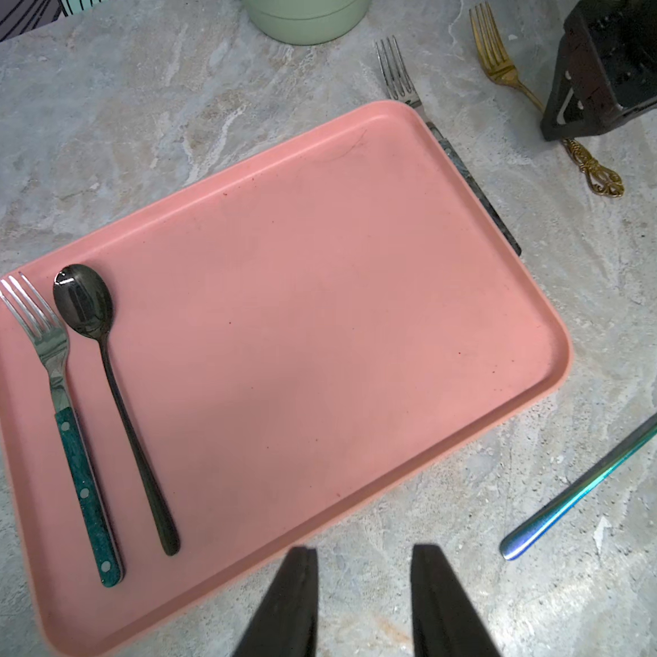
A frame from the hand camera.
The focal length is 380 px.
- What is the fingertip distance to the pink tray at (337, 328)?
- 20.2 cm
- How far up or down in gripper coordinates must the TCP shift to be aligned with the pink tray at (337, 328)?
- down by 3.2 cm
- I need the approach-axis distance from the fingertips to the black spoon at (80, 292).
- 20.6 cm
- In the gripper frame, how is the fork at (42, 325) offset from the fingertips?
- left by 24.7 cm, down by 3.2 cm, forward by 20.4 cm
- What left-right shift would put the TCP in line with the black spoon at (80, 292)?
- left by 21.0 cm
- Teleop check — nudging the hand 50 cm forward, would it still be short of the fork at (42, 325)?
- no
